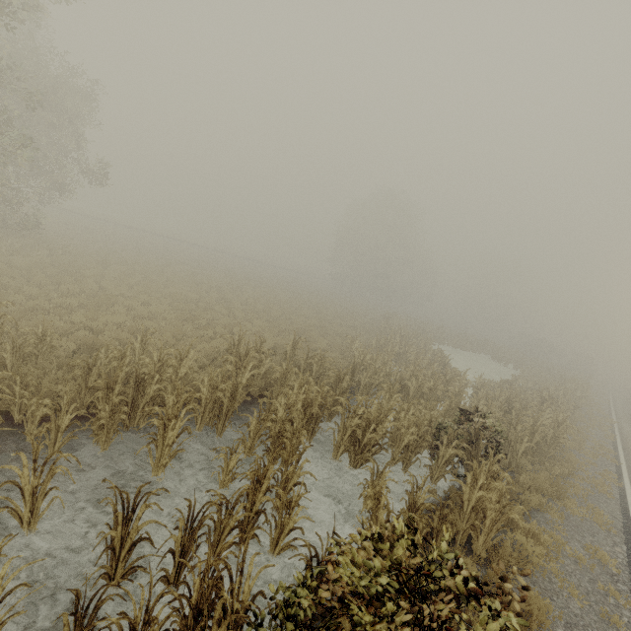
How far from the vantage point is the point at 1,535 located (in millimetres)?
4543

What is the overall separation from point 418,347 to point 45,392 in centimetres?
2033

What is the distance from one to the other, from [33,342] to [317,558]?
24.5 ft

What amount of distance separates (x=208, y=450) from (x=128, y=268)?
18303mm

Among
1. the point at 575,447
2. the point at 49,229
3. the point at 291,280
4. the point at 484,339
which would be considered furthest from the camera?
the point at 291,280

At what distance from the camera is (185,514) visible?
5.78 metres

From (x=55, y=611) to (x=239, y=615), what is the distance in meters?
2.55

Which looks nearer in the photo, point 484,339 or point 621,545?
point 621,545

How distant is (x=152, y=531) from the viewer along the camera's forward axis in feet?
17.3

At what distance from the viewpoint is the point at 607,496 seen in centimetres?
1105

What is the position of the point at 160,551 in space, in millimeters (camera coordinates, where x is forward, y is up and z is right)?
(5031, -3766, -2476)

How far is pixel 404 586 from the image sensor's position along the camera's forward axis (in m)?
2.90

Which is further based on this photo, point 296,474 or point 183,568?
point 296,474

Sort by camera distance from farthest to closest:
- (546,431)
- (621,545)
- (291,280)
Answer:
(291,280), (546,431), (621,545)

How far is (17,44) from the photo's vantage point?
669 inches

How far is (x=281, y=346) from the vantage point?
1550cm

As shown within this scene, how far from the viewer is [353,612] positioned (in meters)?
2.80

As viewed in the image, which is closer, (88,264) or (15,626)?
(15,626)

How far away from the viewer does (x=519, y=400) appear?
14.6 meters

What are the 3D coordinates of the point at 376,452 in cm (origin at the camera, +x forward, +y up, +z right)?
(899, -389, 173)

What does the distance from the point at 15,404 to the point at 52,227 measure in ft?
85.3

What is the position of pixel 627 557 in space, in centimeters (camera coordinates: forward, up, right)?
(806, -619, 797)
